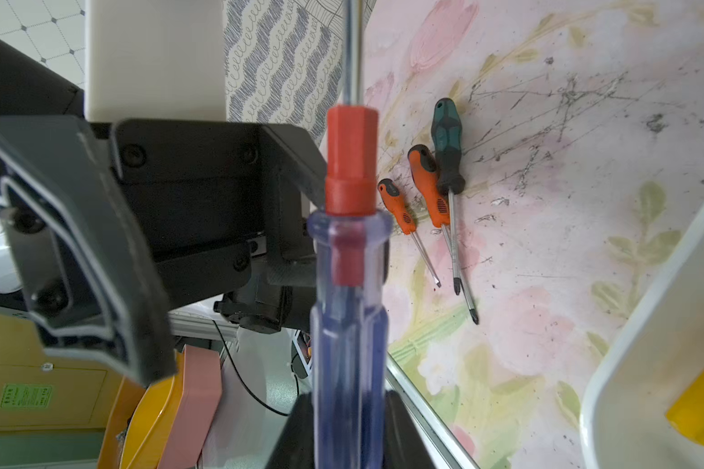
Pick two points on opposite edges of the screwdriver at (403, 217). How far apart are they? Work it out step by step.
Real size ≈ 12.8 cm
Opposite edges: (381, 180), (433, 266)
Apparent size = sqrt((433 - 381)^2 + (266 - 180)^2) = 100 px
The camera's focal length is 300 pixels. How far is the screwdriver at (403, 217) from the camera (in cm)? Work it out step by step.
Depth = focal length * real size / apparent size = 300 * 12.8 / 100 = 38.4 cm
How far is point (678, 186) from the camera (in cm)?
19.2
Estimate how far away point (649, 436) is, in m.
0.17
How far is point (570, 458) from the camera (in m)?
0.20
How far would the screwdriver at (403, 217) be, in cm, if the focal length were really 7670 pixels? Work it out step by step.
Depth = focal length * real size / apparent size = 7670 * 12.8 / 100 = 981.8 cm
